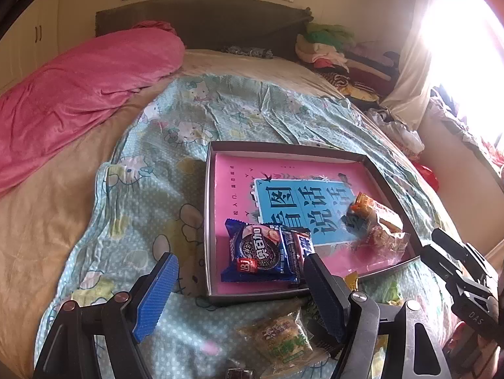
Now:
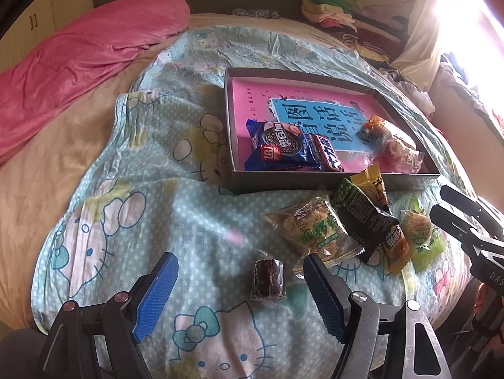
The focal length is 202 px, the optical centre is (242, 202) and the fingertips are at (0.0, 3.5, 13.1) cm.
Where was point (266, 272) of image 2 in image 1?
out of view
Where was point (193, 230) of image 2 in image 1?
[172, 343]
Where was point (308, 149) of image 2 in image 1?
[285, 260]
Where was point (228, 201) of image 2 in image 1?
[204, 315]
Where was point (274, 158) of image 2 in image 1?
[250, 271]
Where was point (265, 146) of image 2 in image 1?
[242, 260]
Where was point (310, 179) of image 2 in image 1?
[283, 294]
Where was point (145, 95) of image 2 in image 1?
[125, 173]
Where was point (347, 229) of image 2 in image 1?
[314, 340]
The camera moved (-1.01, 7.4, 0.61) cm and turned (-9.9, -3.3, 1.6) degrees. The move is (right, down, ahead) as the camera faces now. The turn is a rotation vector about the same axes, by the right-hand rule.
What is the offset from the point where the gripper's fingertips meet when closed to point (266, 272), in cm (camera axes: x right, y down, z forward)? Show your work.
Same point in image 1: out of view, so can't triangulate
Depth ~ 13.6 cm
Right of the camera ~ 1.7 cm
Down from the camera ~ 5.0 cm
From the fingertips = (right, down, depth) - fingertips = (1.7, 5.0, 13.6) - (0.0, 3.5, 13.1) = (1.7, 1.5, 0.5) cm
Is that point where the fingertips would close? maybe
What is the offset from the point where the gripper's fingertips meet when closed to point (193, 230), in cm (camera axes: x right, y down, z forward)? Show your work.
Same point in image 1: (172, 343)
Lens distortion: too large to triangulate
Depth ~ 14.9 cm
Right of the camera ~ -3.8 cm
Down from the camera ~ 2.1 cm
From the fingertips = (right, down, depth) - fingertips = (-3.8, 2.1, 14.9) - (0.0, 3.5, 13.1) = (-3.8, -1.4, 1.8) cm
Is that point where the fingertips would close? no
